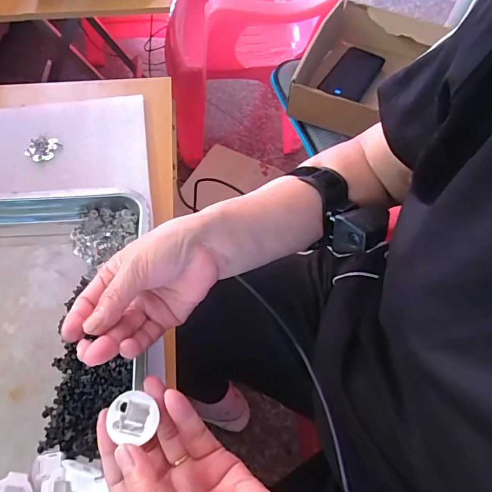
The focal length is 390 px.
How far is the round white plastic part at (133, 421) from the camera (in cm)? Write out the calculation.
Edges: (133, 390), (133, 445)
Actual size ~ 3.7 cm
Size in the image = 445 - 390 = 55 px
Depth = focal length * actual size / size in the image = 390 * 3.7 / 55 = 26.2 cm
